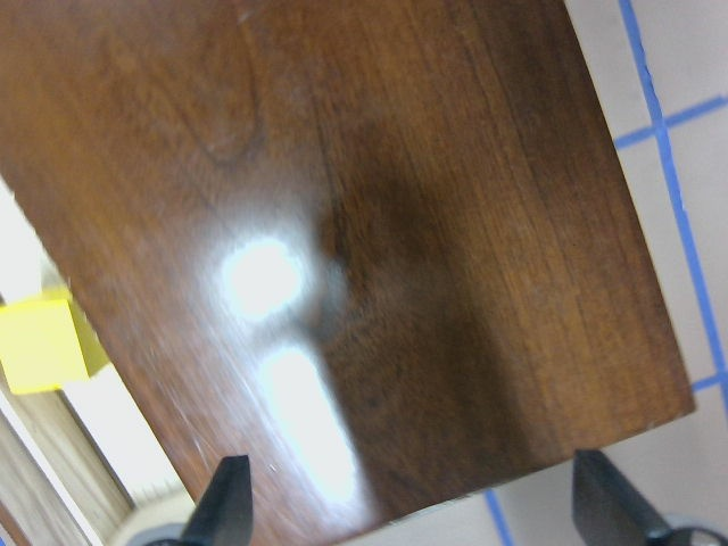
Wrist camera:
Prompt: How far into the scene is the point at <231, 458>, counting from the camera?
A: 69 mm B: 142 mm
Response: B

Prompt: How far into the scene is the point at <266, 523>, counting from the camera?
A: 181 mm B: 291 mm
Response: B

Prompt: How far into the scene is the point at <607, 102>, counting from the camera?
A: 113 mm B: 279 mm C: 178 mm D: 438 mm
Response: D

Prompt: How far into the scene is the point at <312, 225>, counting from the camera?
A: 254 mm B: 1191 mm C: 550 mm D: 2578 mm
Response: A

Prompt: How far into the scene is the point at <581, 251>, counting from the camera?
A: 135 mm B: 257 mm C: 491 mm D: 937 mm
Response: B

Prompt: How far into the scene is the point at <474, 159>, counting from the camera?
A: 248 mm B: 128 mm C: 66 mm
Response: A

